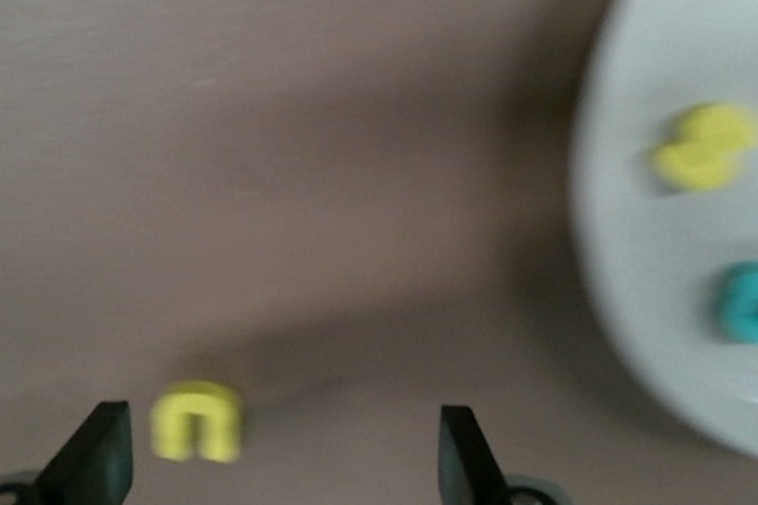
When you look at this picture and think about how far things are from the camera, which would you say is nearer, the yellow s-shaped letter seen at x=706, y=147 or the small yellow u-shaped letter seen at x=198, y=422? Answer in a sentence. The yellow s-shaped letter is nearer.
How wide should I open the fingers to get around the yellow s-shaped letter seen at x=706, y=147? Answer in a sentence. It's about 1.1 inches across.
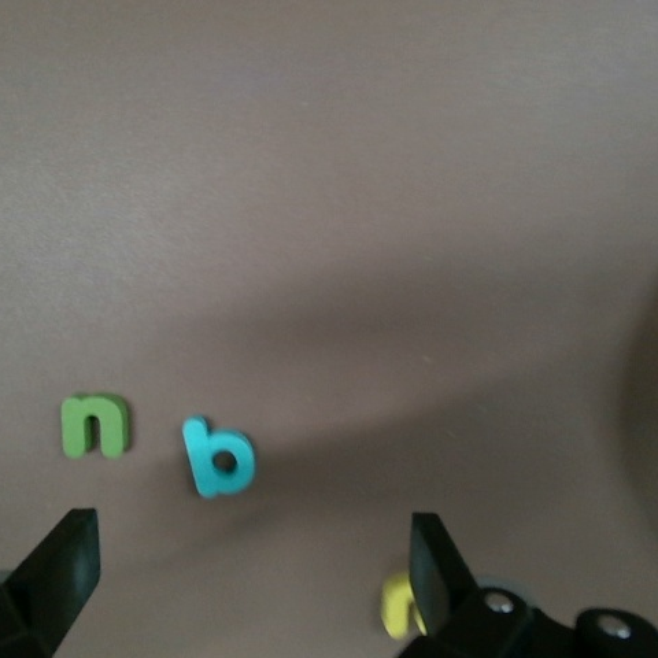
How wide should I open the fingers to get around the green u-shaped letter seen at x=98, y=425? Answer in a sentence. It's about 1.0 inches across.
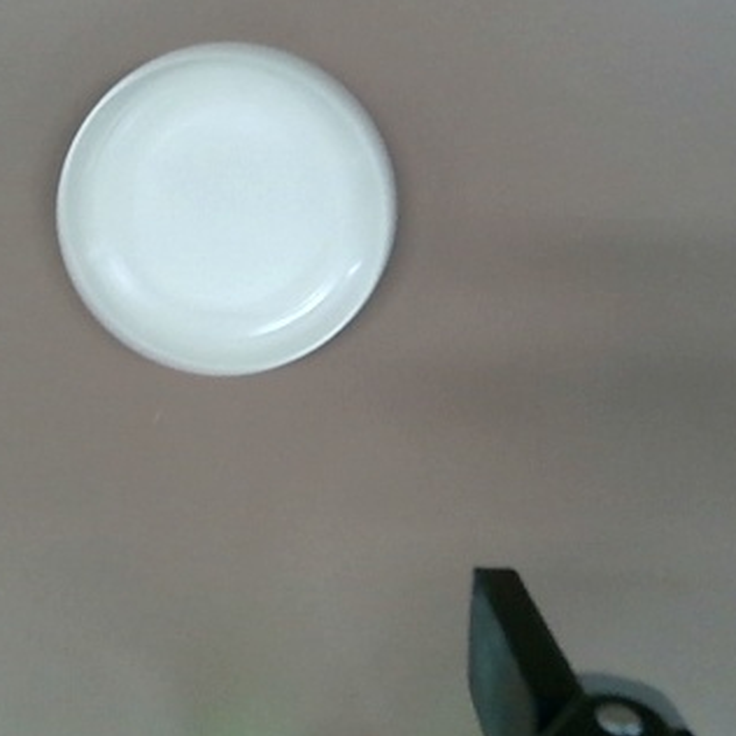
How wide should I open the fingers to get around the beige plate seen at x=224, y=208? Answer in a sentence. It's about 8.0 inches across.
